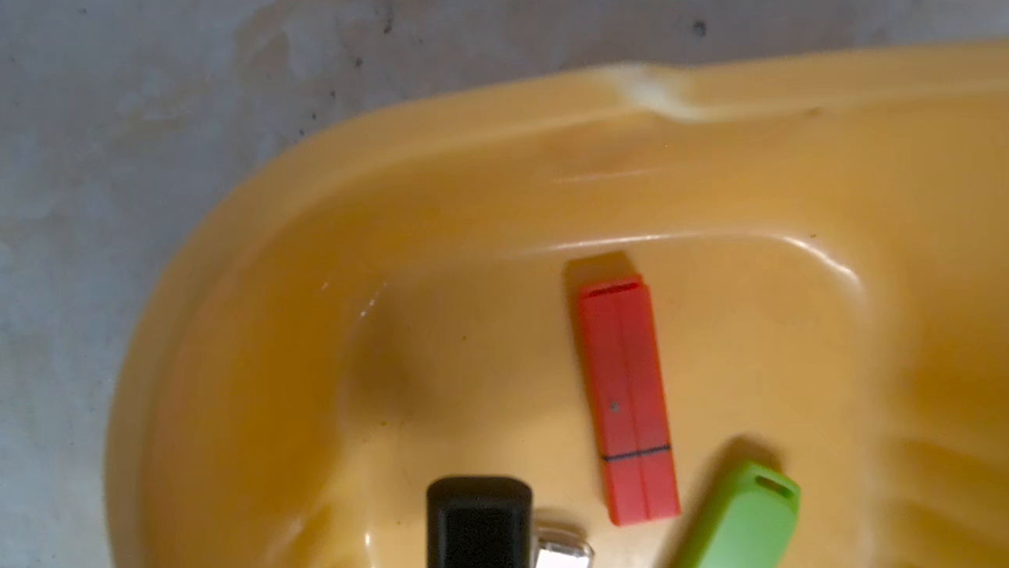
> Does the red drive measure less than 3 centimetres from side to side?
yes
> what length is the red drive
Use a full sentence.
Judging from the image, the red drive is about 5.6 centimetres long.
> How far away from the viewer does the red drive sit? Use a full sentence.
The camera is separated from the red drive by 12.4 centimetres.
